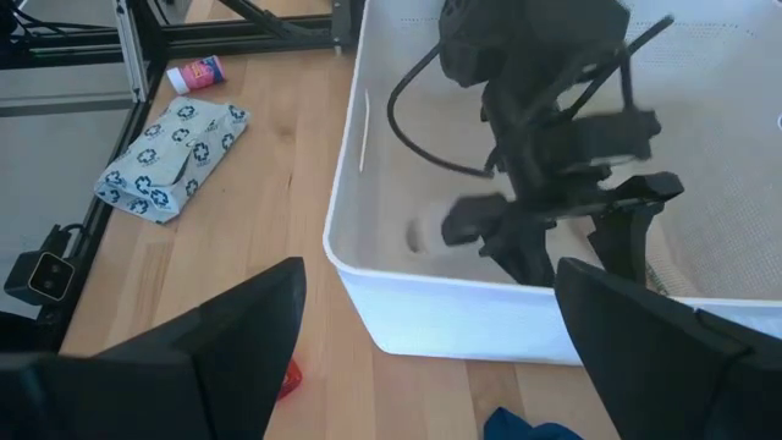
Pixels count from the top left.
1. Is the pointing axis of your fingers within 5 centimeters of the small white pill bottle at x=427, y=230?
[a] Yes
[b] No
b
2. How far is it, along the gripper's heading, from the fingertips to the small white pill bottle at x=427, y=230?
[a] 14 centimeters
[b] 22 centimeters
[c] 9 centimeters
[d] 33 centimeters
d
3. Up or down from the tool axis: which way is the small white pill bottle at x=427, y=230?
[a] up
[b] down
b
